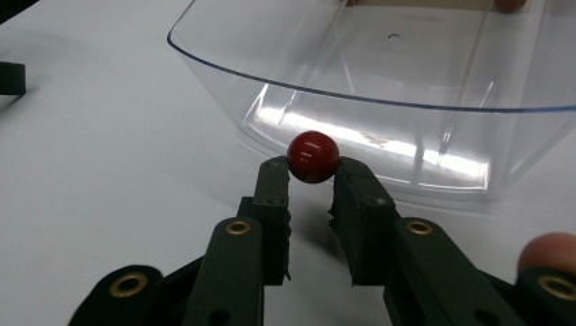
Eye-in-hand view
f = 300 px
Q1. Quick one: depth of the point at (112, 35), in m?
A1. about 0.269 m

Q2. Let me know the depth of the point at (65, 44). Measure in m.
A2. about 0.281 m

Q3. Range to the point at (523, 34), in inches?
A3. about 6.2 in

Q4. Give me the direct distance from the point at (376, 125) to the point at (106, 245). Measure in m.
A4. about 0.142 m

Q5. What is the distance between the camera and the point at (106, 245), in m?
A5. about 0.139 m

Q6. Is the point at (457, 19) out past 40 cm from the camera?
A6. nope

